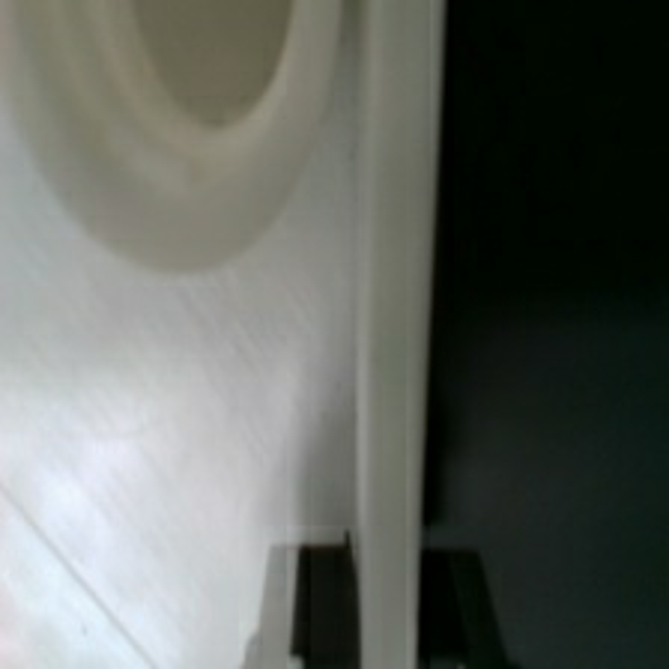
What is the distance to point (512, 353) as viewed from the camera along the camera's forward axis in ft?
0.329
